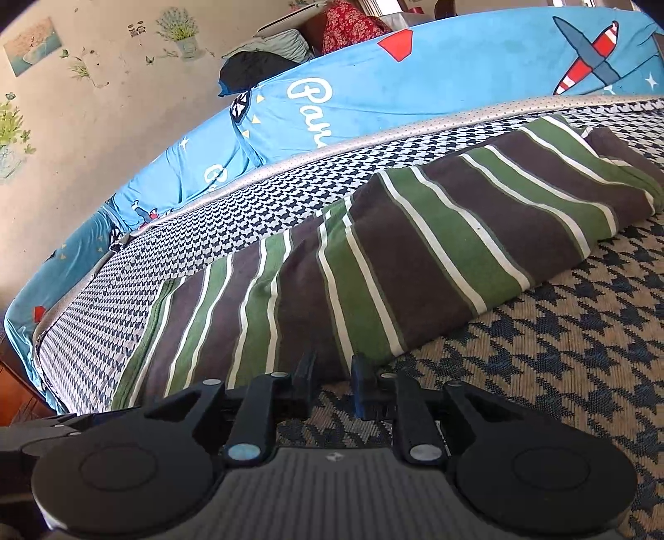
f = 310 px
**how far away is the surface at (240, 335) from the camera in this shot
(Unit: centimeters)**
22.4 cm

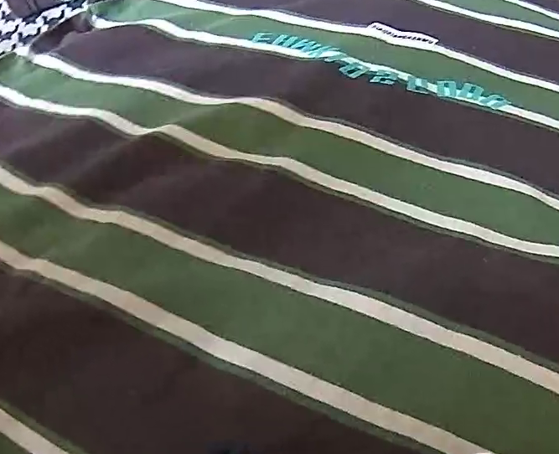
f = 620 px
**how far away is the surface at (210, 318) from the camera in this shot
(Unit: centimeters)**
19.1 cm

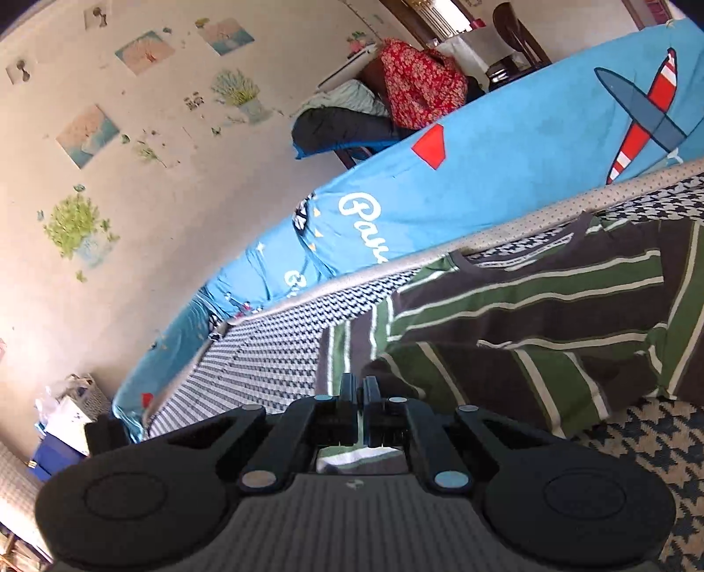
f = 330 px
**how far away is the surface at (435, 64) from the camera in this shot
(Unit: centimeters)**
102.8 cm

